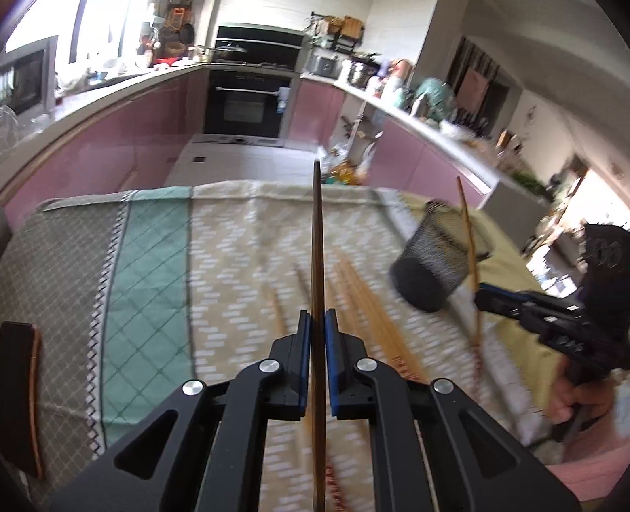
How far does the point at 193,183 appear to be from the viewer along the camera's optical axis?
154.4 centimetres

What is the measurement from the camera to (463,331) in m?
0.248

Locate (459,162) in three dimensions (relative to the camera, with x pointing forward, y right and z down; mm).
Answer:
(772, 543, -348)

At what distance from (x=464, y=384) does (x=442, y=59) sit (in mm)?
2081

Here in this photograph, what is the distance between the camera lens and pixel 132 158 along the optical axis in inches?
30.07

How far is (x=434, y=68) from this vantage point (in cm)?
130.5

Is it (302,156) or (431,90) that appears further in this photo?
(302,156)

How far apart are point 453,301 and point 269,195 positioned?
27.5cm

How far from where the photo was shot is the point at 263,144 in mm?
2211

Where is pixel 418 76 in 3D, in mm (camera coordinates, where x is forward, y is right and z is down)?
(1349, 757, -1309)

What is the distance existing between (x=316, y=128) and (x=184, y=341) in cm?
243.6

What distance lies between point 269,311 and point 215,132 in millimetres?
2327

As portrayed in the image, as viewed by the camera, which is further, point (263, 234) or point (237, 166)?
point (237, 166)

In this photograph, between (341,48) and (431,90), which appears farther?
(341,48)

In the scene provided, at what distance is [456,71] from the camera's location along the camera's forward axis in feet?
7.451

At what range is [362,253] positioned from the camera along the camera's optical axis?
0.986 feet

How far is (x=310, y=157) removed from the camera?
224.9 cm
